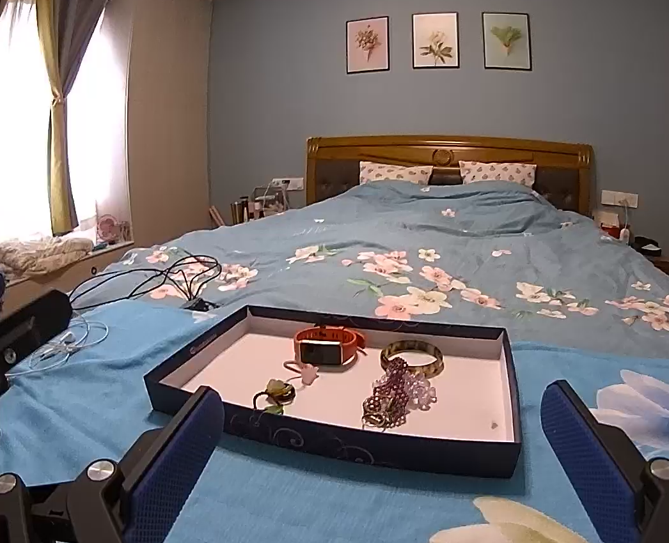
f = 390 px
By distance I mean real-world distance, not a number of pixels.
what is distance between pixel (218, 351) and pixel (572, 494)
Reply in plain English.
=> From pixel (218, 351) to pixel (572, 494) it is 0.358 metres.
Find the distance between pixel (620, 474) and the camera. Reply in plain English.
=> Along the camera's viewing axis, pixel (620, 474) is 0.057 metres out.
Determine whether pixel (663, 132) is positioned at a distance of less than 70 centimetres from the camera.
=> No.
